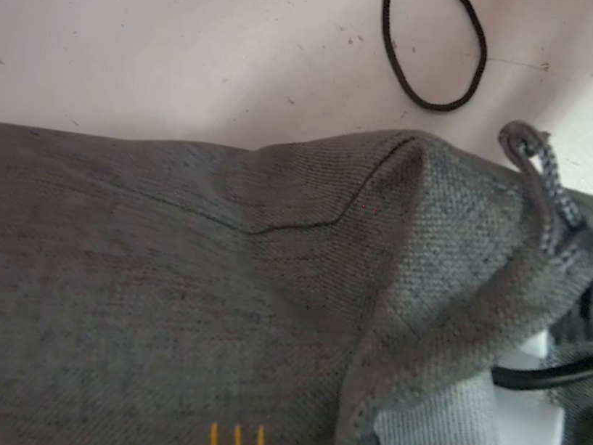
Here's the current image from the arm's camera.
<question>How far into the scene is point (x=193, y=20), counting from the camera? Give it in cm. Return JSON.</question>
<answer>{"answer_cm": 21.5}</answer>
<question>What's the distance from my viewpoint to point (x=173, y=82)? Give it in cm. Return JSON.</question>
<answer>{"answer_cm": 21.5}</answer>
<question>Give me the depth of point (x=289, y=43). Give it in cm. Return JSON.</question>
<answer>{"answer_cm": 21.5}</answer>
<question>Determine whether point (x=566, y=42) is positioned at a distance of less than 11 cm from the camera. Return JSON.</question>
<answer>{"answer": false}</answer>
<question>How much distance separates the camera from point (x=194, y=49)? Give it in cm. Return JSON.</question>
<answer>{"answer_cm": 21.5}</answer>
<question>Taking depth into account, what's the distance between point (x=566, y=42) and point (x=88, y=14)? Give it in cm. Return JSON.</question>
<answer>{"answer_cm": 21.8}</answer>
